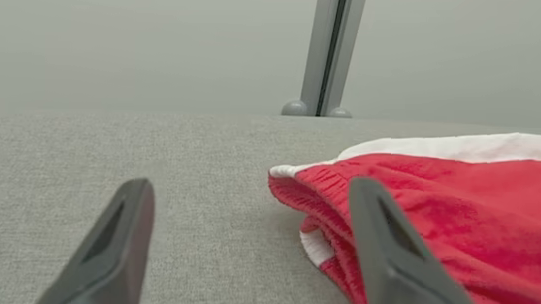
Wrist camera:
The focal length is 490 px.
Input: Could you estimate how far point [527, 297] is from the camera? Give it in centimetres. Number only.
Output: 21.3
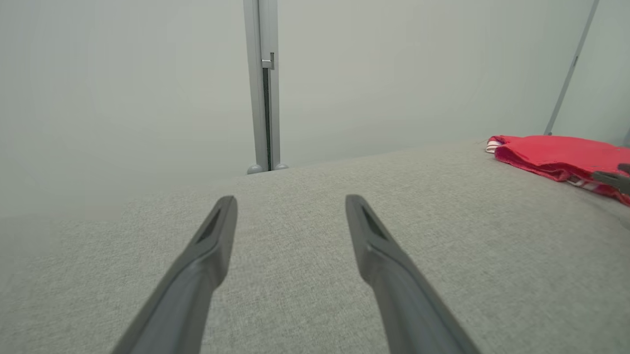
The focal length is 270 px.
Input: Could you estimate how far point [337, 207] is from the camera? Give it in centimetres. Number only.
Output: 28.9
